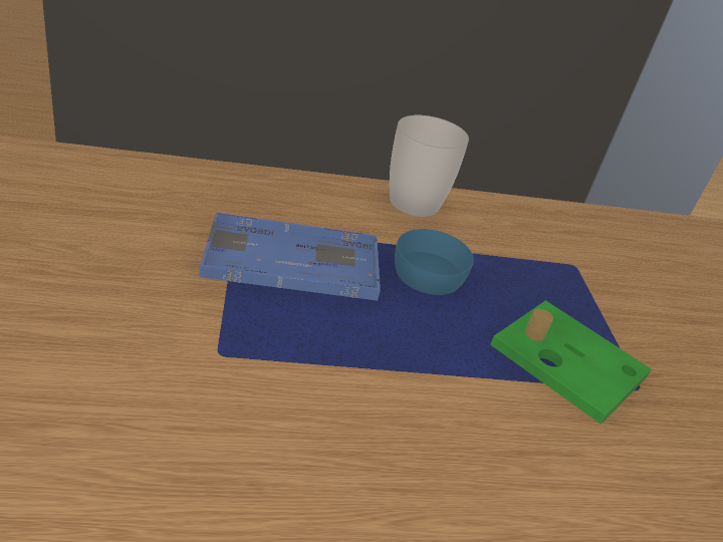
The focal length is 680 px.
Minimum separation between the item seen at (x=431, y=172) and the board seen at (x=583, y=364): 207 mm
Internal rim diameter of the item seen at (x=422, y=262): 92 mm
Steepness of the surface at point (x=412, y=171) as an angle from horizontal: 87 degrees
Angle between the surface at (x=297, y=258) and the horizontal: 0 degrees
